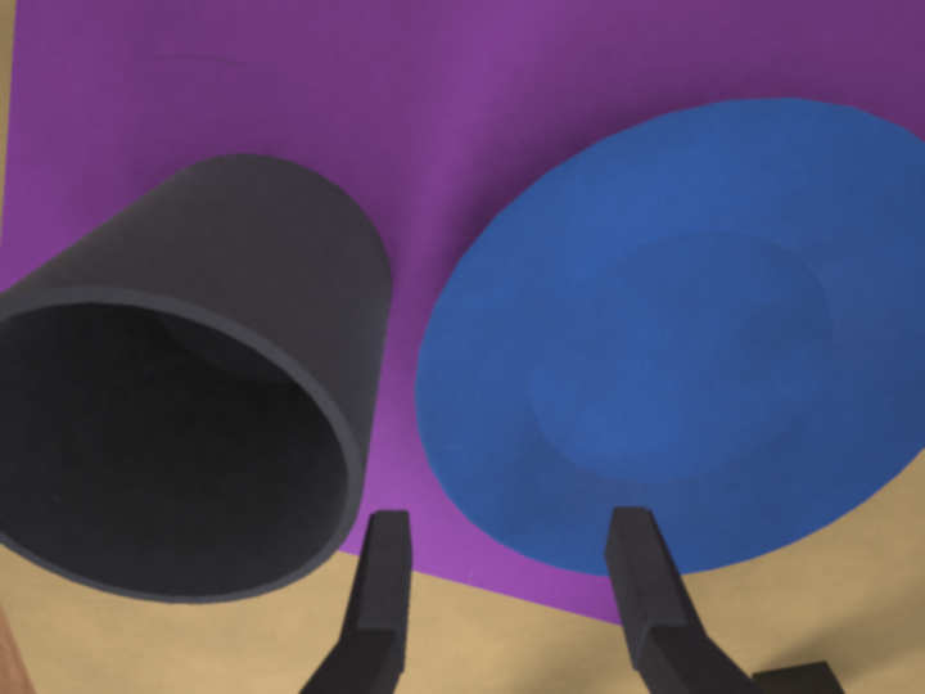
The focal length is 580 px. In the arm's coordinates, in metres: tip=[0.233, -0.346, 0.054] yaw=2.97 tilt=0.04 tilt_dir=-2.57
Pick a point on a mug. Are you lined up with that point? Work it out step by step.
Mug: at (185, 406)
Where the gripper would land: (483, 342)
Offset right in the picture: about -0.097 m
Offset up in the picture: about -0.011 m
Picture right, in the arm's axes = (cos(yaw), sin(yaw)) = (cos(2.97), sin(2.97)) = (-0.985, 0.171)
Picture up, in the arm's axes = (-sin(yaw), cos(yaw)) = (-0.171, -0.985)
Move = offset right * picture right + offset up * picture up = -0.097 * (-0.985, 0.171) + (-0.011) * (-0.171, -0.985) = (0.097, -0.006) m
Goal = tip + move = (0.233, -0.346) + (0.097, -0.006) = (0.330, -0.352) m
Distance to move = sqrt(0.097^2 + (-0.006)^2) = 0.097 m
Lined up (within 0.02 m)? 0.097 >= 0.02, so no
